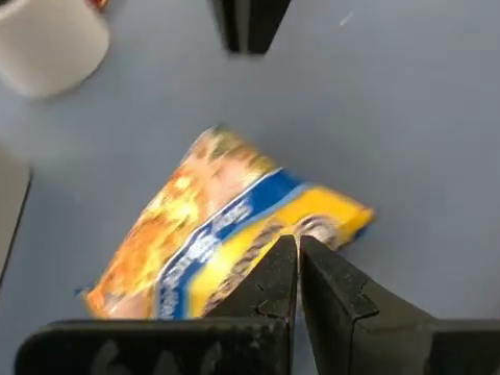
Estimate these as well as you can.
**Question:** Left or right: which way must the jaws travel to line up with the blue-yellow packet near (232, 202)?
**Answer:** left

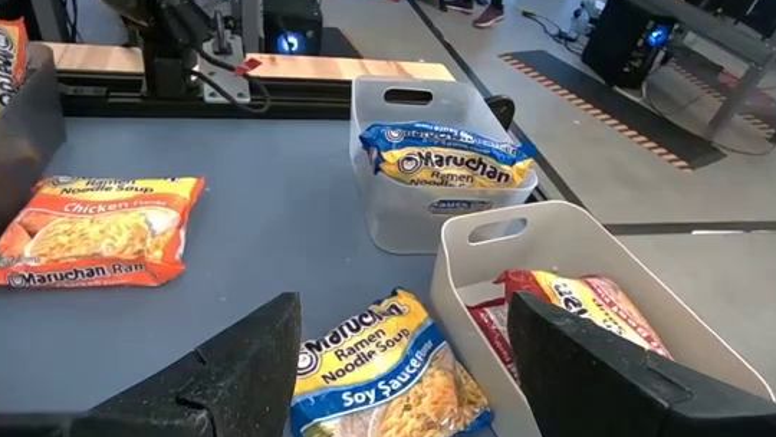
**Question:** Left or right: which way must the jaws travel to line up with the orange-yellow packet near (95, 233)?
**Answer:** left

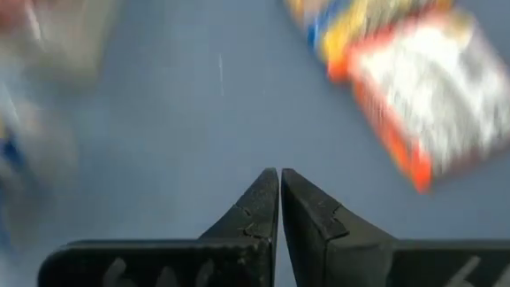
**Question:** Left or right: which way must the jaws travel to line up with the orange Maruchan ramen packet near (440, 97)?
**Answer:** right

